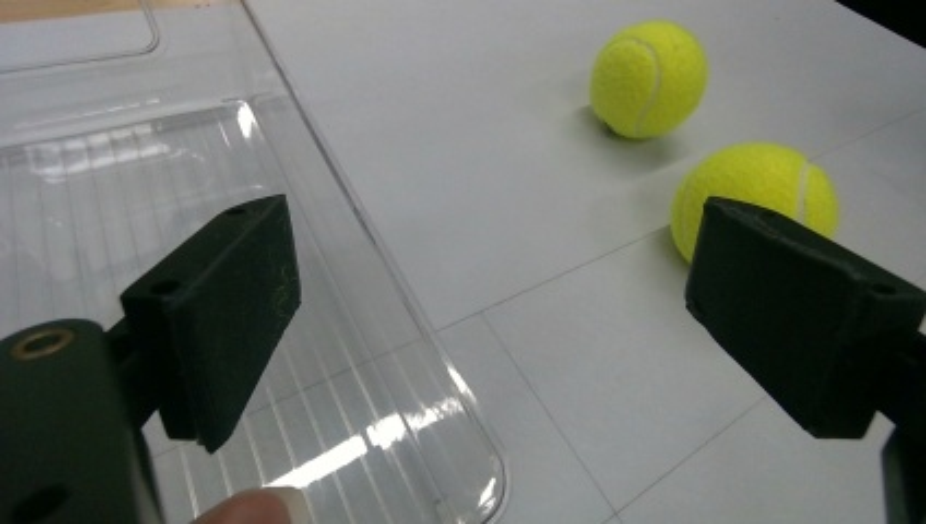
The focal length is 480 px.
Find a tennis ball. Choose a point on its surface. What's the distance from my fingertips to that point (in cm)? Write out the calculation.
Where the fingertips would meet: at (483, 241), depth ≈ 10.8 cm
Tennis ball: at (651, 62), depth ≈ 25.6 cm
Ahead = object depth − fingertip depth = 25.6 − 10.8 = 14.8 cm
Right of the fingertips ≈ 9.8 cm
Down from the fingertips ≈ -10.4 cm
Distance = √(ahead² + right² + down²) = √(14.8² + 9.8² + (-10.4)²) = 20.6 cm
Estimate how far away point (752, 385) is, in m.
0.205
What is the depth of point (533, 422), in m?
0.181
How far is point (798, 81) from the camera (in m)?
0.385
